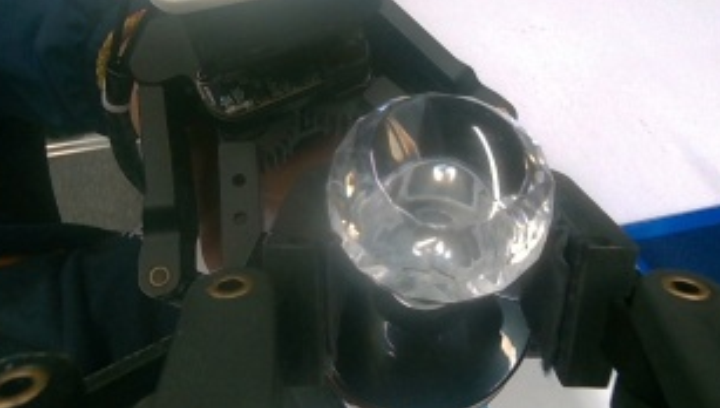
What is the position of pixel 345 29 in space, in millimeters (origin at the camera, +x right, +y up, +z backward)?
(-4, 48, -138)

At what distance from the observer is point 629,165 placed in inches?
10.84

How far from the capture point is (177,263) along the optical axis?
0.13m

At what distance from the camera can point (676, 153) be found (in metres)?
0.28

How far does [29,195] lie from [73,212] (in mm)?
897

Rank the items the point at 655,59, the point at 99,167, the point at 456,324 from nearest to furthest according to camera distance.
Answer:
the point at 456,324 < the point at 655,59 < the point at 99,167

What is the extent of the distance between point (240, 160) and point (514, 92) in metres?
0.23

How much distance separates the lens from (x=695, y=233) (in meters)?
0.23

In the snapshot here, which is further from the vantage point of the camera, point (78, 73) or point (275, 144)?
point (78, 73)

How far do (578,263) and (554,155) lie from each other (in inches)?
8.88

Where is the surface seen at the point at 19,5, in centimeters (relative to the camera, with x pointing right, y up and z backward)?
(-14.8, 8.7, -22.6)

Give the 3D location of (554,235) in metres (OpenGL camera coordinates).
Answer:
(0.031, -0.005, -0.081)

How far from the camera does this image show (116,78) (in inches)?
7.84

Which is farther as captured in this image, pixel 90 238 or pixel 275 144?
pixel 90 238

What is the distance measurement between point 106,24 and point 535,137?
22.7cm

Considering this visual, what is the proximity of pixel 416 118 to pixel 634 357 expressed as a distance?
0.155ft

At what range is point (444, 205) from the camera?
0.07 meters

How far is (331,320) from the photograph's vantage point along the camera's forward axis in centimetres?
8.7

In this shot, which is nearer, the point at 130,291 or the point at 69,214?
the point at 130,291

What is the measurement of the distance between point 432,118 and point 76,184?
1.36m

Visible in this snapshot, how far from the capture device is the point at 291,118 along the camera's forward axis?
145mm

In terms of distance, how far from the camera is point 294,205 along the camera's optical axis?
88 mm

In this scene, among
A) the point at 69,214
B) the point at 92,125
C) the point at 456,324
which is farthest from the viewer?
the point at 69,214
